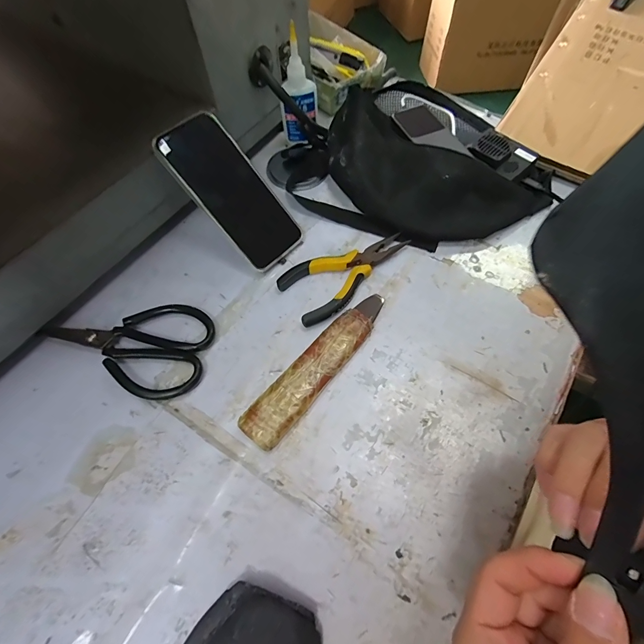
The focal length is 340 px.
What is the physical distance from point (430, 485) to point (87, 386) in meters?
0.337

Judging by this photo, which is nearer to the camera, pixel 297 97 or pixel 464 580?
pixel 464 580

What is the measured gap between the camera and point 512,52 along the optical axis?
5.543 ft

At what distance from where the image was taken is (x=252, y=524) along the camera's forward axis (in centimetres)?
28.1

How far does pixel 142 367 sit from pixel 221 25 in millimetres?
348

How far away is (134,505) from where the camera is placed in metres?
0.290

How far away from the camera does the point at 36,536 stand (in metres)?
0.281

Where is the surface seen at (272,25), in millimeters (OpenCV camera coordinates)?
(-54, -335, 407)

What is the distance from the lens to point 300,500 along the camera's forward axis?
287 mm

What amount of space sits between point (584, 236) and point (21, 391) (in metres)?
0.457

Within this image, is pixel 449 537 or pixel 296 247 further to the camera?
pixel 296 247

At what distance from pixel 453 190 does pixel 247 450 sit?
0.361 metres

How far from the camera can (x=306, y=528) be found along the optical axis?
0.909 feet

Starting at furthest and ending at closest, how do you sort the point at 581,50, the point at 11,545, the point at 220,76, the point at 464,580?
the point at 581,50 → the point at 220,76 → the point at 11,545 → the point at 464,580

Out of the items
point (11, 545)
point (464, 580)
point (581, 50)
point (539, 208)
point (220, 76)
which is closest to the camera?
point (464, 580)

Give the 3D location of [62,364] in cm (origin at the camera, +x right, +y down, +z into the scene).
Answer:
(-25.8, 4.4, 35.2)

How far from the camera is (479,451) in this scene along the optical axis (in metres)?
0.300

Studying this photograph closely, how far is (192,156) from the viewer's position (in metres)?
0.368

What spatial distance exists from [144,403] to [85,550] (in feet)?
0.397

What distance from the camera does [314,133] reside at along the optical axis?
0.460 m

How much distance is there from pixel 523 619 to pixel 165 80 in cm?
57.8

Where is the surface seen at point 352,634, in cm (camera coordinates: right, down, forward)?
(2.3, 23.2, 24.4)

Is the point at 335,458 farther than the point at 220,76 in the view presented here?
No
